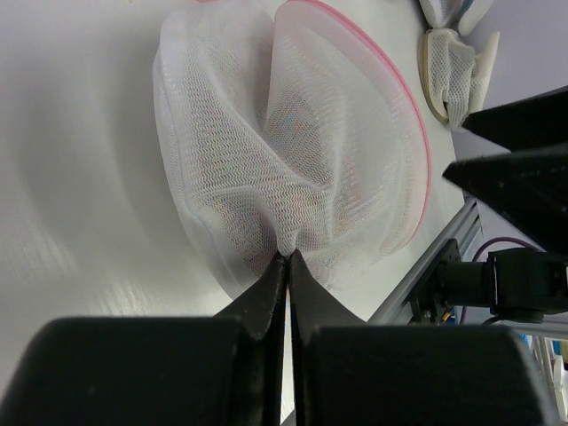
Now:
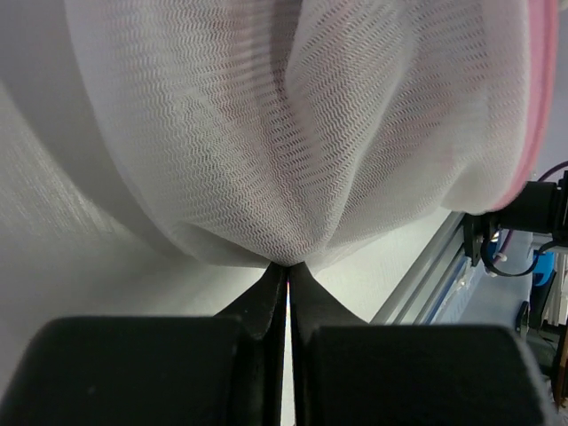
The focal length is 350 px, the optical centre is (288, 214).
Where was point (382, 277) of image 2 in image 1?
hidden
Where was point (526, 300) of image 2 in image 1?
hidden
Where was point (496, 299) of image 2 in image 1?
hidden
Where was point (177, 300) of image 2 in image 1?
hidden
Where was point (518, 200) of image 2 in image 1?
[457, 277]
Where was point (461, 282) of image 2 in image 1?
hidden
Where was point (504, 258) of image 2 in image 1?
hidden
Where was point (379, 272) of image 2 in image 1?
hidden
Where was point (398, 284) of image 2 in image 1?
hidden
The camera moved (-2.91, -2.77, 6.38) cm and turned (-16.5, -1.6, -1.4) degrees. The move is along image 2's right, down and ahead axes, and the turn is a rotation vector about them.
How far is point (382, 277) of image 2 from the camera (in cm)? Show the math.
Match in image 1: hidden, so can't triangulate
Depth ≈ 26.2 cm
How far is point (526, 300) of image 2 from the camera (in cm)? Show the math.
Match in image 1: hidden, so can't triangulate
Depth ≈ 78.5 cm
